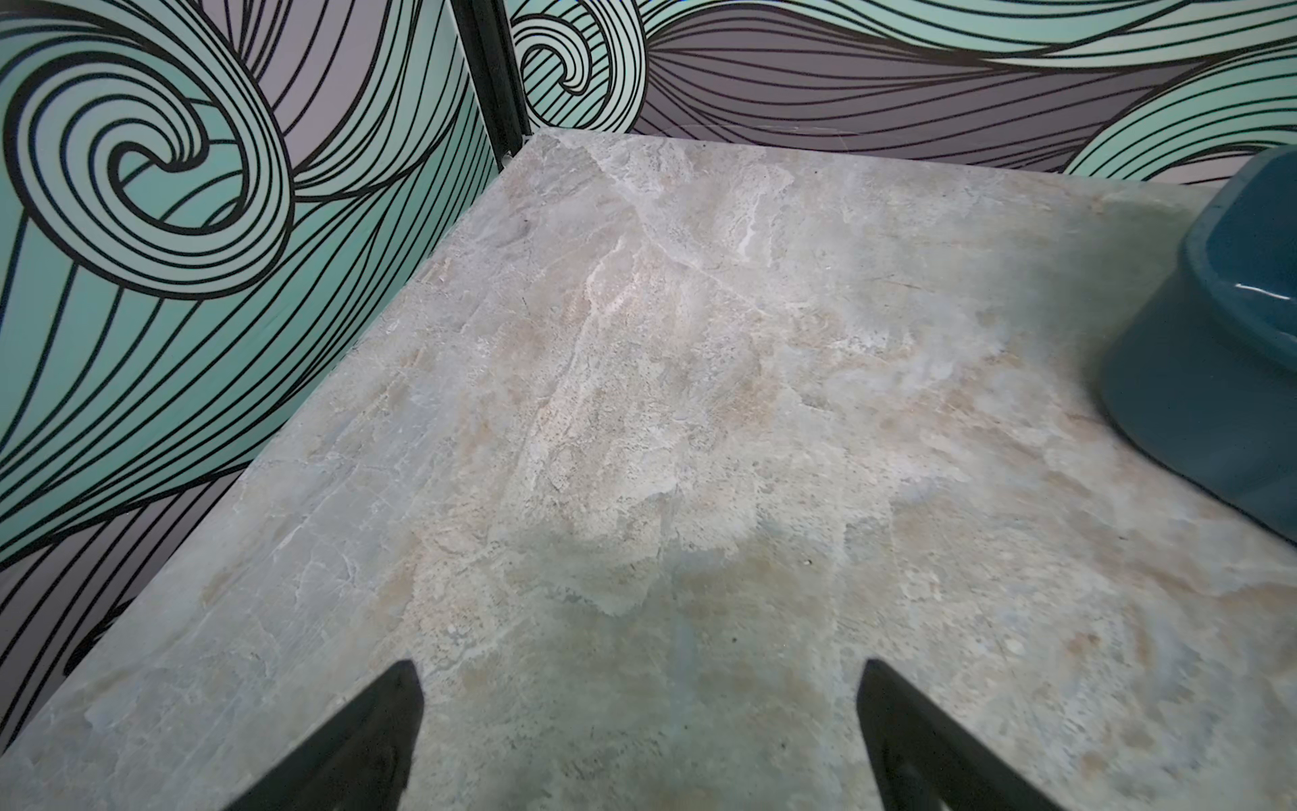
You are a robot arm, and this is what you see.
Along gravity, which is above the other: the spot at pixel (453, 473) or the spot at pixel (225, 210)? The spot at pixel (225, 210).
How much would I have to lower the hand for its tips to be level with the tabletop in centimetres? Approx. 6.7 cm.
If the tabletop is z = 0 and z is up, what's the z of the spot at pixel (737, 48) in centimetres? Approx. 4.9 cm.
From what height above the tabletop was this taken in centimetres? Approx. 17.4 cm.
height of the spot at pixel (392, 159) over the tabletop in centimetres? Approx. 2.5 cm.
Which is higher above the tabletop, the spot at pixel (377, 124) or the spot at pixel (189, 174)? The spot at pixel (189, 174).
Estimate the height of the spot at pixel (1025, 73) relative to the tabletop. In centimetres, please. Approx. 4.3 cm.
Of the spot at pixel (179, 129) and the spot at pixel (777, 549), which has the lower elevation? The spot at pixel (777, 549).
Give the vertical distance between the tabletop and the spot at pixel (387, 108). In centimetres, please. Approx. 5.0 cm.
